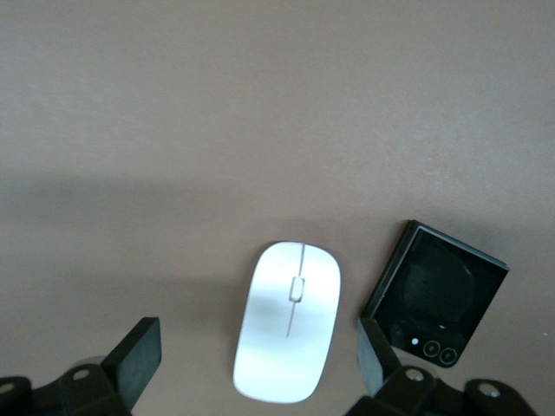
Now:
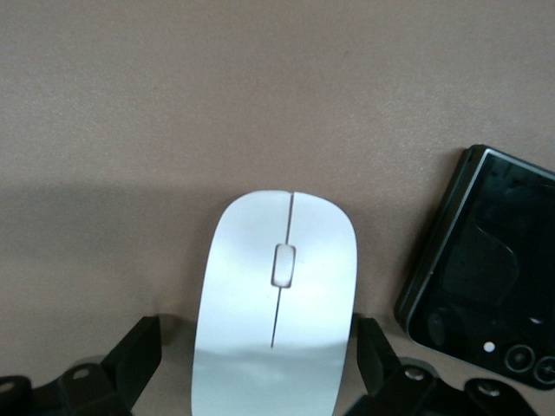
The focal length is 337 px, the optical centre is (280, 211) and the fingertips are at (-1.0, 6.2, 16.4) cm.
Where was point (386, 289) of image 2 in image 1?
[355, 304]
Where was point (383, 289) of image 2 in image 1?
[354, 303]
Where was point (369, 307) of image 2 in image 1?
[345, 314]
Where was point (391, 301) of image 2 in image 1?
[358, 311]
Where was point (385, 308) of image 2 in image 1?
[354, 315]
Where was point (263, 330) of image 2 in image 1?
[283, 327]
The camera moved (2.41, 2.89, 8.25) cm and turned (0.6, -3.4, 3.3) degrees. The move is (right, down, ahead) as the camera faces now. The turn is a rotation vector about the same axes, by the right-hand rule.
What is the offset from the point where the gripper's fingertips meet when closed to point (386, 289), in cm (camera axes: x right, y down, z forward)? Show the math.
Match in image 1: (355, 304)
Lens distortion: small
Corrected for the turn = (355, 304) rotated by (-0.6, 3.4, -3.3) degrees = (382, 304)
Disparity in y = 304 − 289 = 15 px
Pixels from centre = 304 − 211 = 93 px
Depth = (focal length × move down − pixels from centre × move ahead) ÷ disparity = (337 × 2.89 − 93 × 8.25) ÷ 15 = (973.93 − 767.25) ÷ 15 = 206.68 ÷ 15 = 13.8 cm
Right of the camera = (x − centre x) × depth ÷ focal length = (386 − 280) × 13.8 ÷ 337 = 4.3 cm
Down from the camera = (y − centre y) × depth ÷ focal length = (289 − 211) × 13.8 ÷ 337 = 3.2 cm
From the fingertips = (right, down, depth) − fingertips = (4.3, 3.2, 13.8) − (-1.0, 6.2, 16.4) = (5.3, -3.0, -2.6) cm
Between the fingers? no
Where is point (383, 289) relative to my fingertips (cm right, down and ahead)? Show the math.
Match in image 1: (354, 303)
Lens distortion: small
Corrected for the turn = (354, 303) rotated by (-0.6, 3.4, -3.3) degrees = (381, 303)
Disparity in y = 303 − 289 = 14 px
Pixels from centre = 303 − 211 = 92 px
Depth = (focal length × move down − pixels from centre × move ahead) ÷ disparity = (337 × 2.89 − 92 × 8.25) ÷ 14 = (973.93 − 759) ÷ 14 = 214.93 ÷ 14 = 15.4 cm
Right of the camera = (x − centre x) × depth ÷ focal length = (383 − 280) × 15.4 ÷ 337 = 4.7 cm
Down from the camera = (y − centre y) × depth ÷ focal length = (289 − 211) × 15.4 ÷ 337 = 3.6 cm
From the fingertips = (right, down, depth) − fingertips = (4.7, 3.6, 15.4) − (-1.0, 6.2, 16.4) = (5.7, -2.6, -1.0) cm
Between the fingers? no
